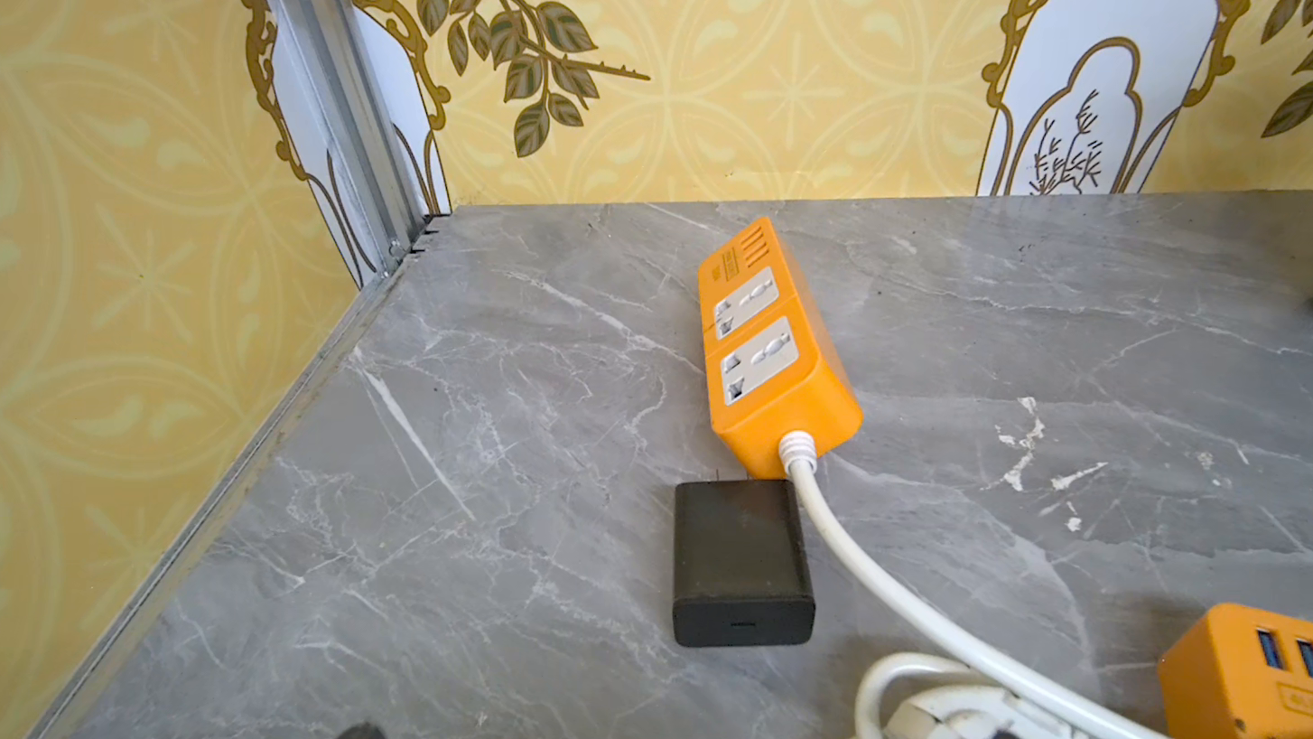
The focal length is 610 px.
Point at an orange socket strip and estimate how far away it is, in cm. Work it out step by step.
Pixel: (774, 344)
Edge pixels: (707, 375), (823, 325)
Span in pixels = sqrt((823 - 707)**2 + (375 - 325)**2) = 126 px
True span ~ 5.3 cm
Distance from the camera = focal length * true span / span in pixels = 610 * 5.3 / 126 = 25.7 cm
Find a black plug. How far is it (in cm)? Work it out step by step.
Pixel: (738, 565)
Edge pixels: (672, 564), (806, 561)
Span in pixels = sqrt((806 - 672)**2 + (564 - 561)**2) = 134 px
True span ~ 4.6 cm
Distance from the camera = focal length * true span / span in pixels = 610 * 4.6 / 134 = 20.9 cm
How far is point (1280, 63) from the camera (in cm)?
40.9
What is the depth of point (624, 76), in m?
0.439
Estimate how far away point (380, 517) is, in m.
0.269
